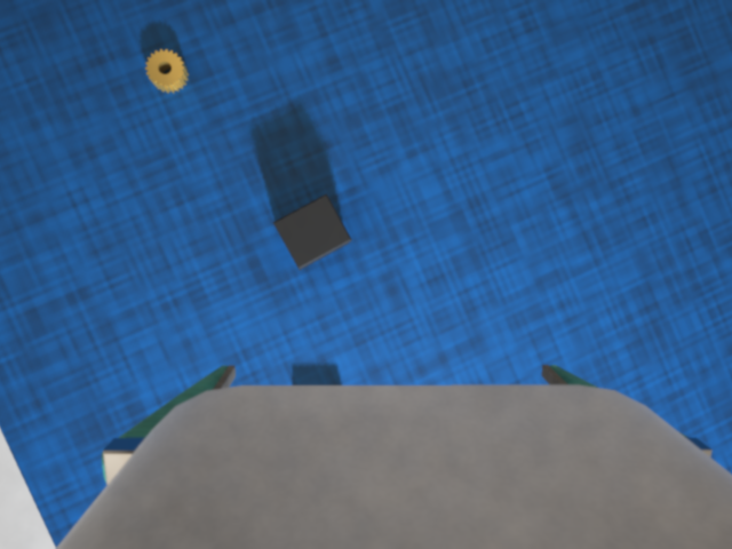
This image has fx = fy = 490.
The scene depth at the block at pixel (312, 231) is 0.252 metres.
The scene depth at the gear at pixel (164, 64) is 0.267 metres.
Looking through the camera, pixel (80, 273) is about 0.267 metres away.
Between pixel (8, 235) and pixel (615, 295), the lens is nearest to pixel (8, 235).
From the look of it, pixel (531, 275) is 0.297 metres from the camera.
The distance between the camera and pixel (426, 291) comes out to 0.290 metres.
